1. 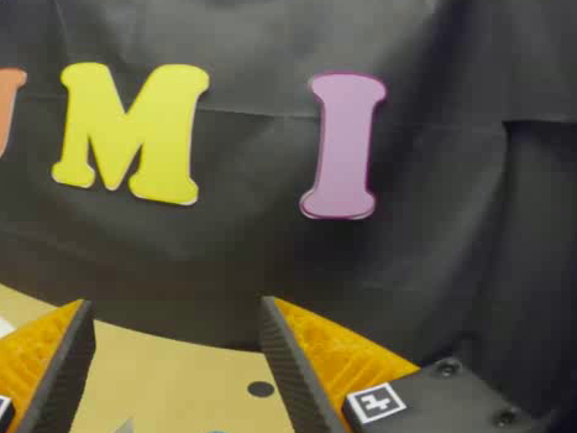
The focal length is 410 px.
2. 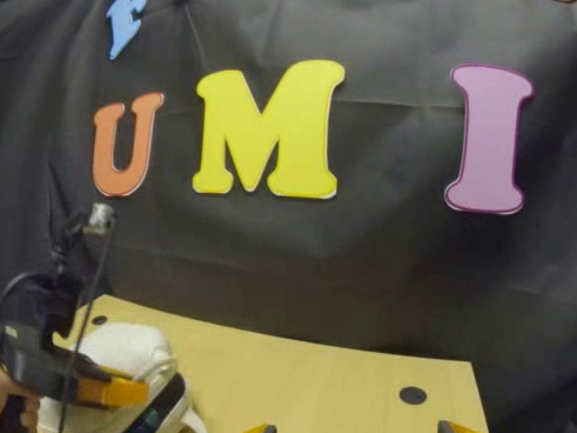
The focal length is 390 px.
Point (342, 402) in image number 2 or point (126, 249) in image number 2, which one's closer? Point (342, 402) in image number 2
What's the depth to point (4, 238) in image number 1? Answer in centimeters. 82.7cm
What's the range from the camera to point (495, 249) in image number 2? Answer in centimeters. 64.0cm
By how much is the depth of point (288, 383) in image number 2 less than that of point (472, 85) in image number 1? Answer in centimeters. 10.9cm
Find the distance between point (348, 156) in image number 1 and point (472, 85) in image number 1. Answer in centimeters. 32.5cm
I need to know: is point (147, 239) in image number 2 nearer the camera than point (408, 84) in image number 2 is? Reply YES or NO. NO
